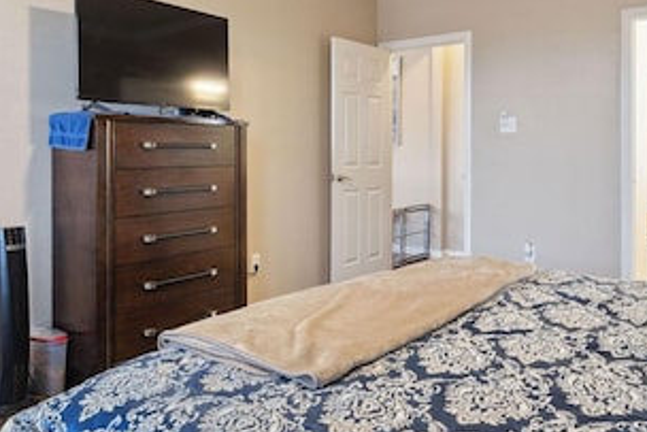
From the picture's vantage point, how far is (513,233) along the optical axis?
14.4 feet

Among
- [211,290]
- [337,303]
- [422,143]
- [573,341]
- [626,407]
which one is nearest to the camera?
[626,407]

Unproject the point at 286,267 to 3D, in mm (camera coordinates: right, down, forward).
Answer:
(-260, 367, 4358)

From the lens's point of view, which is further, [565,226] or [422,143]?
[422,143]

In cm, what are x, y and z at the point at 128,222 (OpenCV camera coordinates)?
(-90, 2, 279)

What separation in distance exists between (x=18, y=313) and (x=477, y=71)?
353 centimetres

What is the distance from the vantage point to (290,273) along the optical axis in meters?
4.39

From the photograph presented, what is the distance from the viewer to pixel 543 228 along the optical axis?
13.9ft

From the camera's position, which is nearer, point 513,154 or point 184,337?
point 184,337

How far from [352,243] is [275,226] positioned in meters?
0.75

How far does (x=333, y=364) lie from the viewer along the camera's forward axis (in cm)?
136

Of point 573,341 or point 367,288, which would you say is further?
point 367,288

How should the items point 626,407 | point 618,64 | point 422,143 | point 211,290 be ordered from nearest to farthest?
1. point 626,407
2. point 211,290
3. point 618,64
4. point 422,143

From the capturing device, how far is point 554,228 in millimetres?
4185

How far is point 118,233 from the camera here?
9.02ft

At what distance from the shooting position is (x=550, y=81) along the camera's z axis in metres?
4.13

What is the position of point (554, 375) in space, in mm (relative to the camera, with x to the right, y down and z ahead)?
(539, 367, 1343)

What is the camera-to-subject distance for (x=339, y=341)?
1504 mm

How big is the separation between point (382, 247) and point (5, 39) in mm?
3223

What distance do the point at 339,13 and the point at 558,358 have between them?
3.82 metres

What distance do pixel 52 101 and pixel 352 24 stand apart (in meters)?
2.64

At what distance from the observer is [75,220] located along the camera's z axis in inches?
111

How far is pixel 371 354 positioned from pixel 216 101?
7.89 ft
